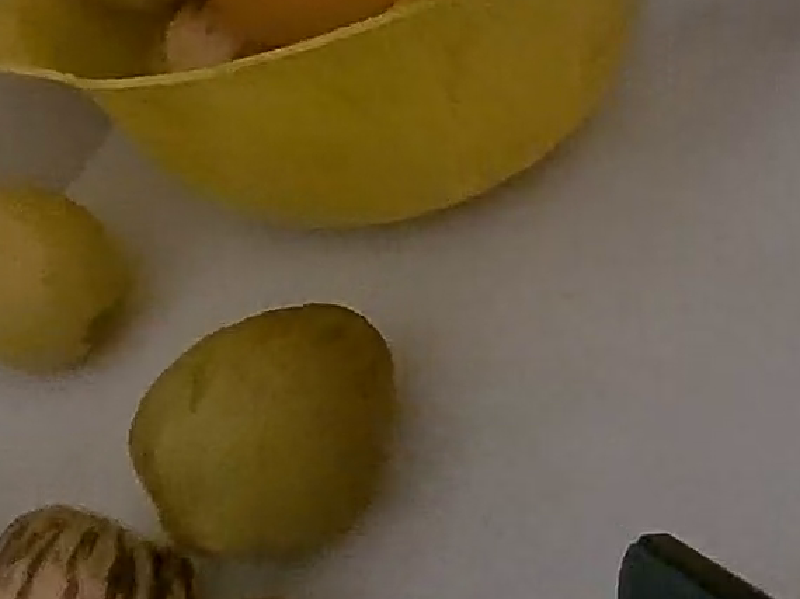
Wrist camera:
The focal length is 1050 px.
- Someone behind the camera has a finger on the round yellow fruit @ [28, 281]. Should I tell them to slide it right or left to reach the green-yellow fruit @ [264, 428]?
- right
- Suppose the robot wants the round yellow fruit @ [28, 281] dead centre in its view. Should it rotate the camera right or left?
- left
